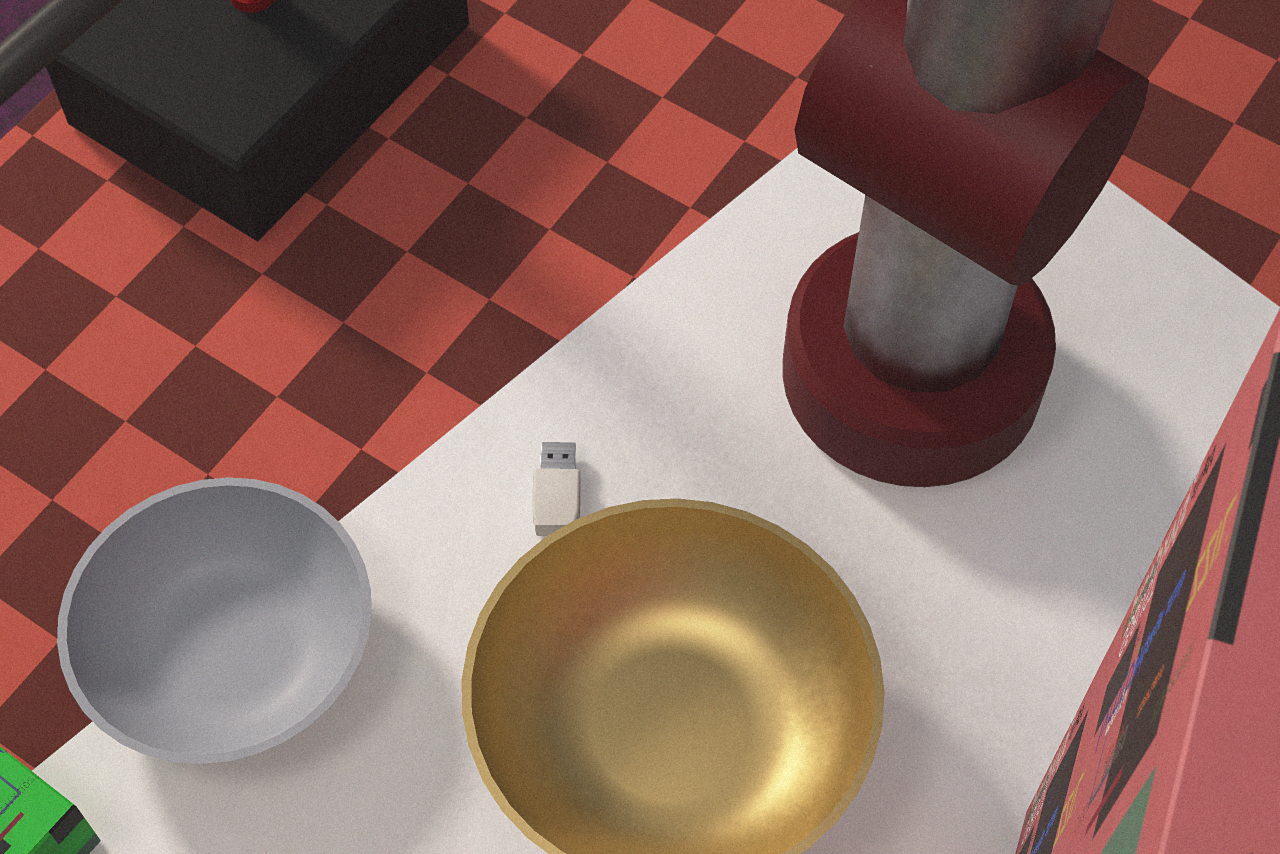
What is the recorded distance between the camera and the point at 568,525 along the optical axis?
0.65 m

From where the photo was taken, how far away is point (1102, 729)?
0.48 meters

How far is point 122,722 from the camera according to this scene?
0.64 metres

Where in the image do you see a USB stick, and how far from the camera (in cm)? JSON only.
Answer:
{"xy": [556, 488], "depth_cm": 68.7}

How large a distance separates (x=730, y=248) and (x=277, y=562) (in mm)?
203

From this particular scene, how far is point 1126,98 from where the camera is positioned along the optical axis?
56.9 cm

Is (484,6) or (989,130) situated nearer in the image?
(989,130)

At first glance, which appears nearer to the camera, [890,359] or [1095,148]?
[1095,148]

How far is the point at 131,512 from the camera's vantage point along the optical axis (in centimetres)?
66.4

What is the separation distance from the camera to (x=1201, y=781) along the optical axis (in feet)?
1.10

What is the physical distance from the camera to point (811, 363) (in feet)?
2.24

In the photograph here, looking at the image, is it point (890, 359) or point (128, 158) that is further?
point (128, 158)

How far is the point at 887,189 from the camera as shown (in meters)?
0.58

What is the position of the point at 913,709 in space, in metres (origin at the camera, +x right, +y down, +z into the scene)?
(0.089, 0.092, 0.658)

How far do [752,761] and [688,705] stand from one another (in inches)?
1.09

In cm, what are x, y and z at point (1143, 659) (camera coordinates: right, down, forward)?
(10.9, 5.0, 43.9)

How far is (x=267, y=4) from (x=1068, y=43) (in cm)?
32.9
